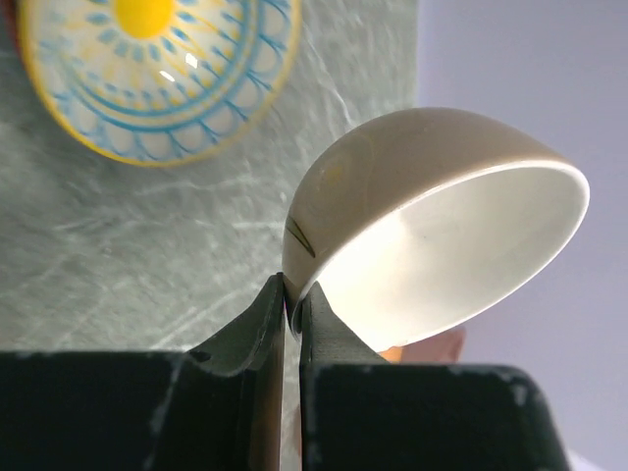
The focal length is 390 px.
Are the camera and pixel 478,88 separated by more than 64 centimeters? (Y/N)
N.
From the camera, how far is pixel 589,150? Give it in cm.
45.7
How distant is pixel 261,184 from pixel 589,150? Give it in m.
0.396
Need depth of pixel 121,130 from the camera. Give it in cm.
18.7
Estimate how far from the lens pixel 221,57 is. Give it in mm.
218
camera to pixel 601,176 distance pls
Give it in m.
0.465
